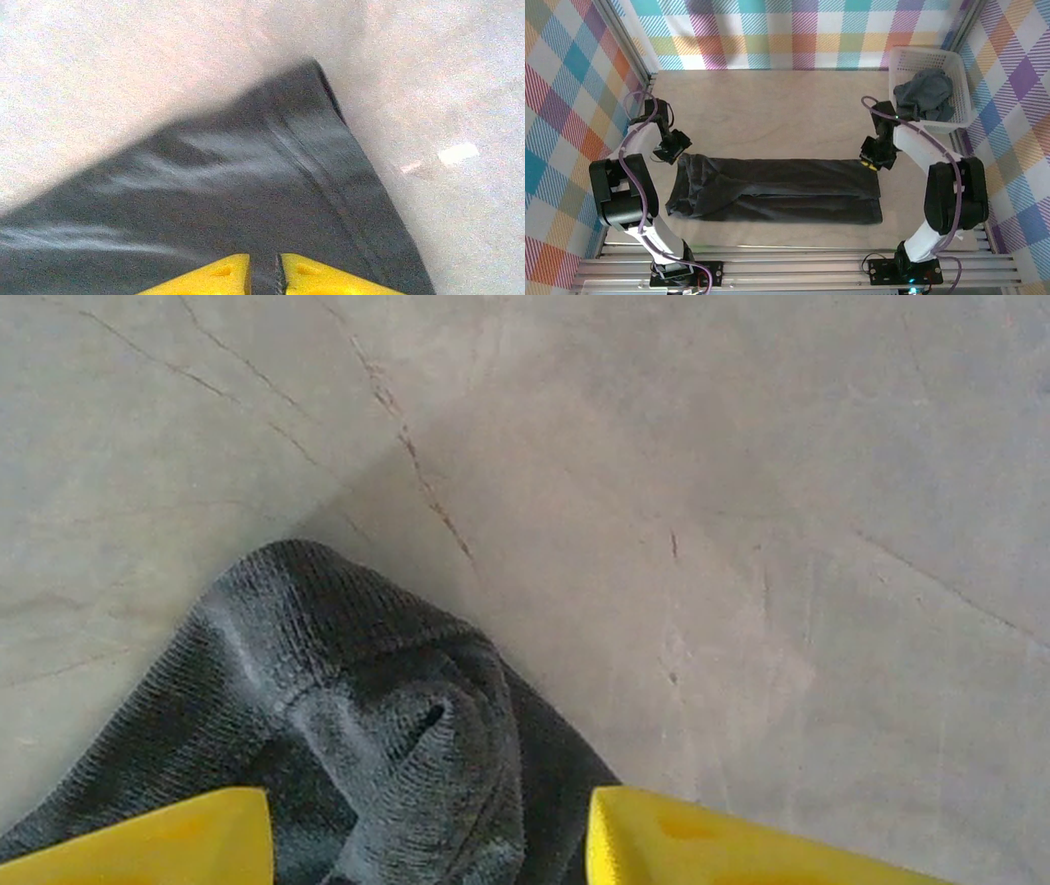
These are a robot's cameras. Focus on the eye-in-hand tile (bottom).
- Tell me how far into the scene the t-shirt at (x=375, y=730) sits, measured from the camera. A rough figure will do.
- About 116 millimeters
